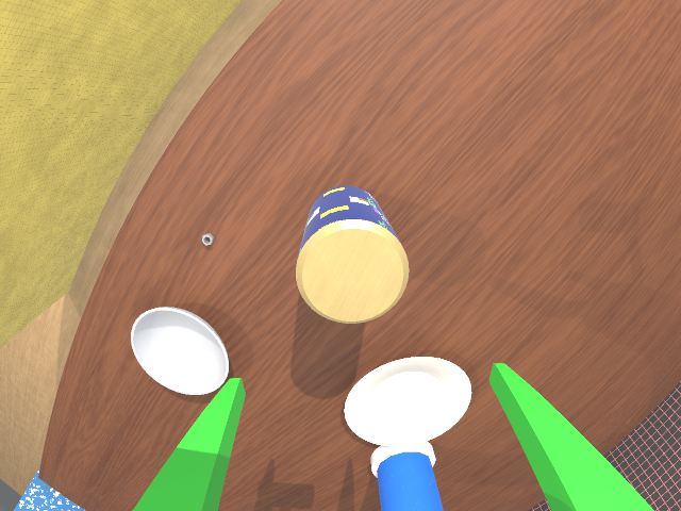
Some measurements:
1. So how far away from us is the plate at pixel 408,401 in this picture? Reply in plain English.
About 15.2 in.
2. So how far away from us is the can at pixel 350,258 in this picture? Reply in plain English.
About 7.6 in.
3. So how far away from us is the nut at pixel 205,242 in this picture? Reply in plain English.
About 12.2 in.
